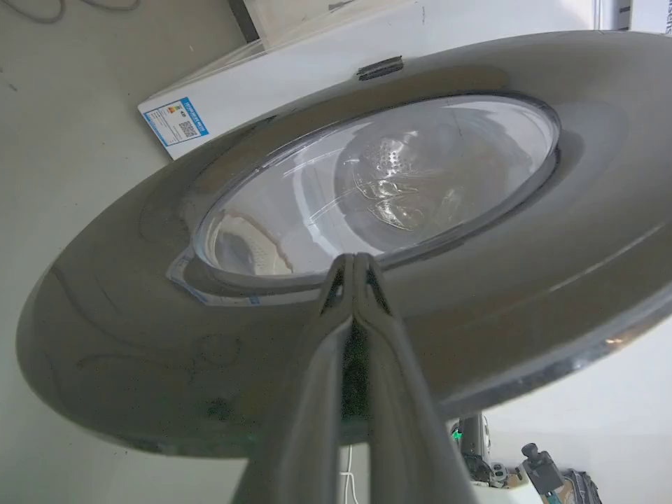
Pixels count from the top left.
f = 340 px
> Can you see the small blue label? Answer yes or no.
Yes.
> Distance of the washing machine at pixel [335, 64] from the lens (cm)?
47.9 cm.
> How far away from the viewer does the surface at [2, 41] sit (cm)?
45.3 cm.
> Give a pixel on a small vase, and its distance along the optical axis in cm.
I can't find the small vase in this picture.
